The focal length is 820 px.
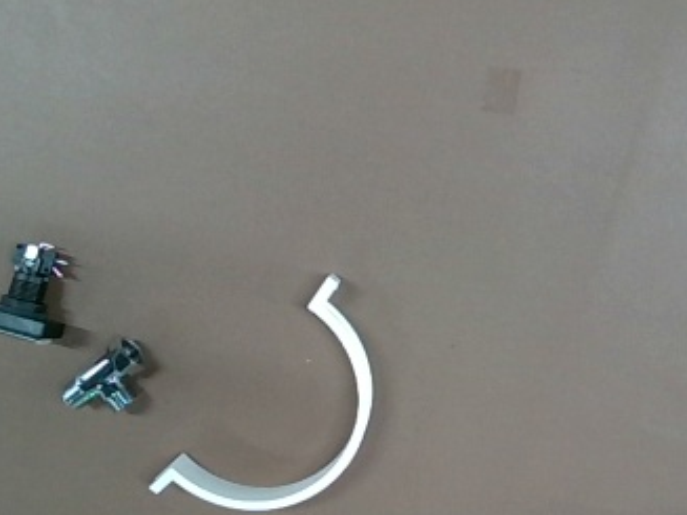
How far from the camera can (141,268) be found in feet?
1.882

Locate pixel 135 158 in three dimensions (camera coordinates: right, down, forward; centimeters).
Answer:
(-13.8, -6.6, 56.8)

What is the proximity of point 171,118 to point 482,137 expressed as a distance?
0.681ft

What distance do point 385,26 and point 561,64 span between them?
11.8cm

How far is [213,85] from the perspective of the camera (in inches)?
21.97

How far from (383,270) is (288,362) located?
0.092 m

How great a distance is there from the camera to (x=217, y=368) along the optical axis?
0.573 metres

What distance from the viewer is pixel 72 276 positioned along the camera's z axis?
579 millimetres

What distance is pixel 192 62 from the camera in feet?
1.832

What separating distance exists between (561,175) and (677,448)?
207mm

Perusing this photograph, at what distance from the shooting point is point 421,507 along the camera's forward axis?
0.566m

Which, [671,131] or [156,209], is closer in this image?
[671,131]

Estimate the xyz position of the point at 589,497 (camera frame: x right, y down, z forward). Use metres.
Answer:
(0.173, 0.169, 0.552)

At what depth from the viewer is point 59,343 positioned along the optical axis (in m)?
0.584

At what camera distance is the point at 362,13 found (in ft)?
1.782

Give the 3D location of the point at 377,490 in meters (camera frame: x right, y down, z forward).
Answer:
(0.024, 0.165, 0.568)

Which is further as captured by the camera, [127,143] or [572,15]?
[127,143]

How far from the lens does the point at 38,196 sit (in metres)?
0.578

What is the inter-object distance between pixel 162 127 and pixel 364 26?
0.492 feet

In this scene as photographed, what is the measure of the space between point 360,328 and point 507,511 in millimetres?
167
